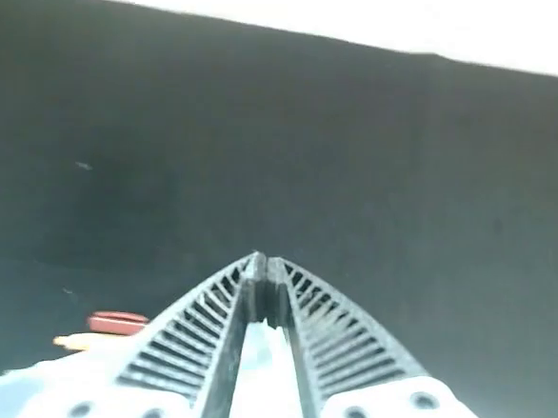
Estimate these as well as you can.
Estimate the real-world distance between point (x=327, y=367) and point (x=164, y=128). 361 millimetres
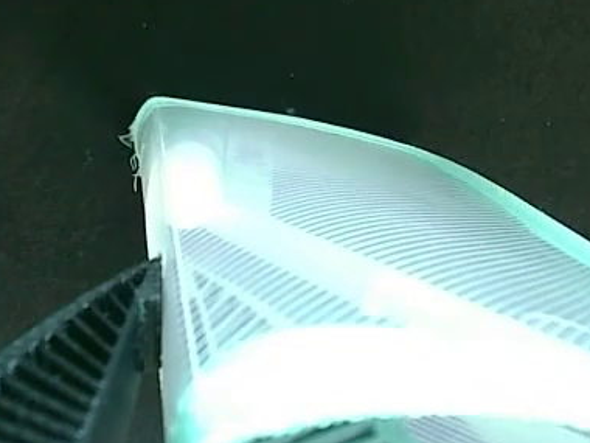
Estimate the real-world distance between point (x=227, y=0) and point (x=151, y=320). 142 millimetres
